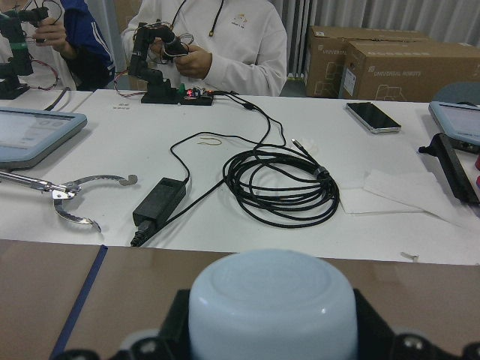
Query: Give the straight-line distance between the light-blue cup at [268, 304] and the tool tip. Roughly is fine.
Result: approximately 5 centimeters
